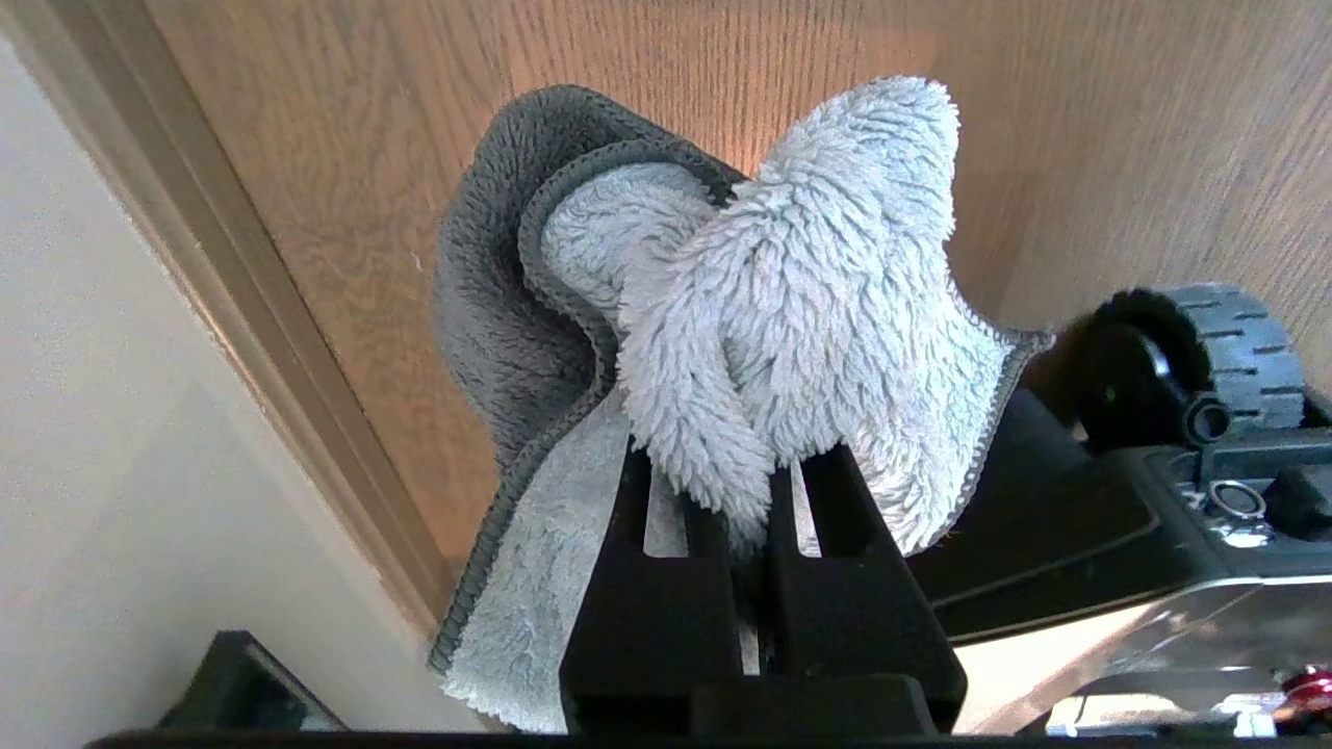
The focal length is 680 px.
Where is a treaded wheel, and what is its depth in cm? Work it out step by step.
Location: (1213, 329)
Edges: (1184, 385), (1252, 297)
Size in the image = √((1252 - 1184)² + (385 - 297)²) = 111 px
Actual size ≈ 7.0 cm
Distance = focal length × actual size / size in the image = 680 × 7.0 / 111 = 42.9 cm
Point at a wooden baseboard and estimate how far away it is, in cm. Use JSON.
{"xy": [95, 53], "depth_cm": 31.5}
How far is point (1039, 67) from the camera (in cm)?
38.5
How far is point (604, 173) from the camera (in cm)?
12.1
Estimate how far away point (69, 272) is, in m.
0.312
